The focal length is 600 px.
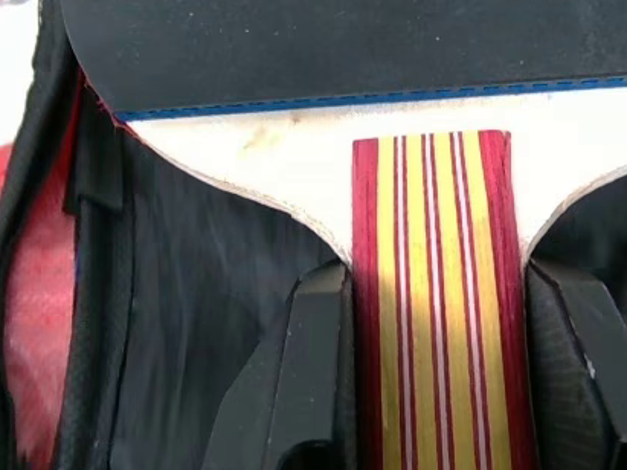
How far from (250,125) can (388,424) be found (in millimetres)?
55

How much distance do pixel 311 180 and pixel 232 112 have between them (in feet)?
0.06

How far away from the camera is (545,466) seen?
7.1cm

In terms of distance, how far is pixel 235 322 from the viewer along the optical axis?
0.384 ft

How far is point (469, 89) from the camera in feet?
0.32

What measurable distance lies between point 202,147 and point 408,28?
41 millimetres

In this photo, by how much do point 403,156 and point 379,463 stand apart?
4.5cm

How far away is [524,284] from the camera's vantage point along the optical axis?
0.272 ft

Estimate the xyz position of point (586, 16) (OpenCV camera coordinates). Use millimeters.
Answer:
(46, -37, 96)

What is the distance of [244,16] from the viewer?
10.7 centimetres

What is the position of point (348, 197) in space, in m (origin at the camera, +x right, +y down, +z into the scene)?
(0.006, -0.006, 0.094)

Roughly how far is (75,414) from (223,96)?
6.5cm

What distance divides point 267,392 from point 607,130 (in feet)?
0.22

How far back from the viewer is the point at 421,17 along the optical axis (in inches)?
3.98

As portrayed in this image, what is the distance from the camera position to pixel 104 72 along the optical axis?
10.9cm

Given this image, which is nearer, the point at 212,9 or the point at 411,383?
the point at 411,383

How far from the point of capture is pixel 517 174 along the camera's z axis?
9.1cm

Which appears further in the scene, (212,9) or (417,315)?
(212,9)

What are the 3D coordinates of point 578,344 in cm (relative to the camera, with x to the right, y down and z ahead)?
(2.9, 1.2, 6.4)

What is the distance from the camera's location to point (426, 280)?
0.08m
